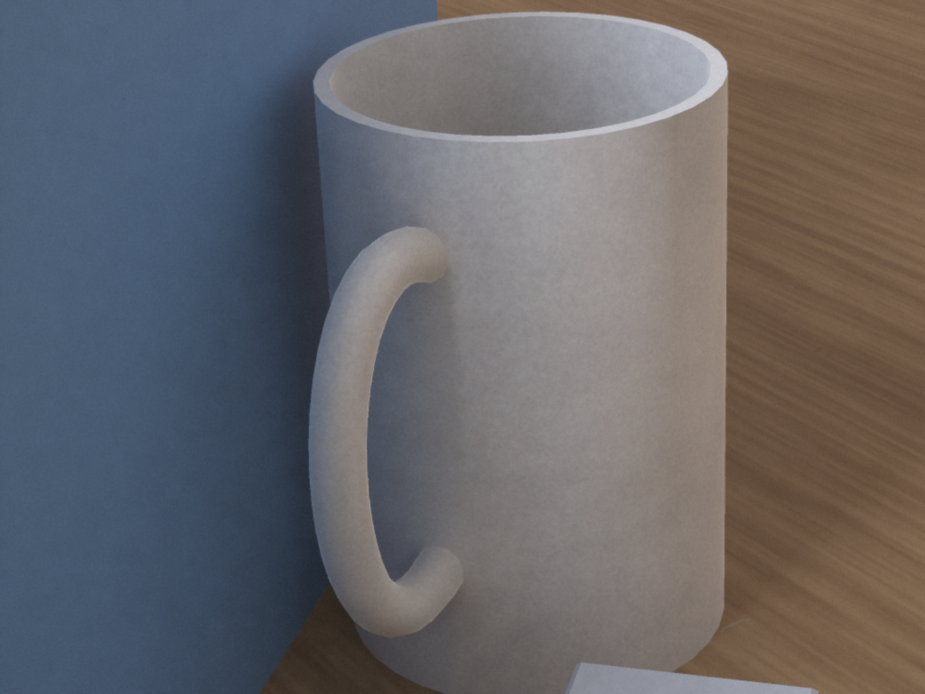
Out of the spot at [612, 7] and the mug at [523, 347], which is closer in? mug at [523, 347]
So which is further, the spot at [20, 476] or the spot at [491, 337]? spot at [491, 337]
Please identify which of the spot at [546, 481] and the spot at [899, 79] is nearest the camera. spot at [546, 481]
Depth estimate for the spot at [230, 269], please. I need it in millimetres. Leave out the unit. 404
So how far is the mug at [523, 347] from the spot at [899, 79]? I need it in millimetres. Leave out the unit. 399
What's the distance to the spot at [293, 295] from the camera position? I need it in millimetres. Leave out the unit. 437
